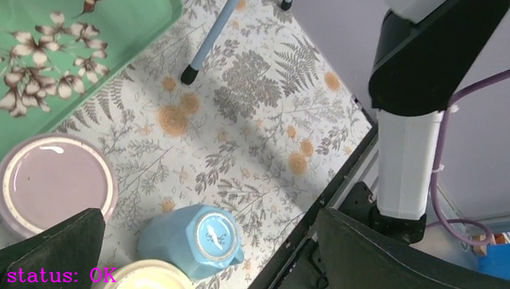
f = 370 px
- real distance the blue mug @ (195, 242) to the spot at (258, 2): 20 inches
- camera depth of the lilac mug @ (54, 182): 12 inches
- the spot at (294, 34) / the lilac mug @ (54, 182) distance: 21 inches
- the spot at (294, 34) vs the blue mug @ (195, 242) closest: the blue mug @ (195, 242)
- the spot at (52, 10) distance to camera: 17 inches
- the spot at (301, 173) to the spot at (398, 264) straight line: 20 inches
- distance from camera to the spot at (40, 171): 12 inches
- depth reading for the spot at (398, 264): 4 inches
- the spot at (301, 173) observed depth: 24 inches
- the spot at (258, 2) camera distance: 27 inches
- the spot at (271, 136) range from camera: 23 inches
